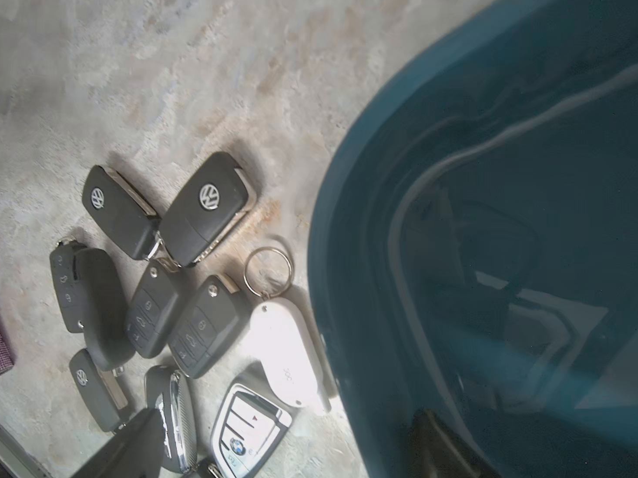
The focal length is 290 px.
The black fob @ [216, 197] measures 36 millimeters across.
For the car key @ [216, 315], the width is 35 millimeters.
